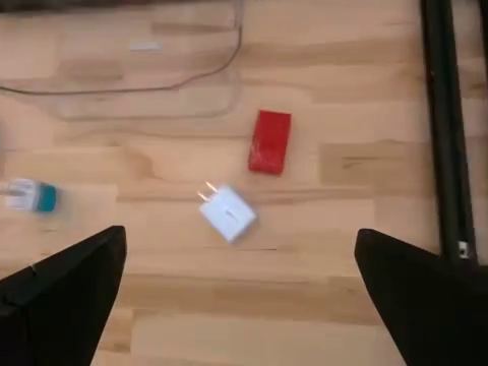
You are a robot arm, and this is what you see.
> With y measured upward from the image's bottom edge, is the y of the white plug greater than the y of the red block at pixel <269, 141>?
no
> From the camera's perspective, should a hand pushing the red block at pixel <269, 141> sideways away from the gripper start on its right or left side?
left
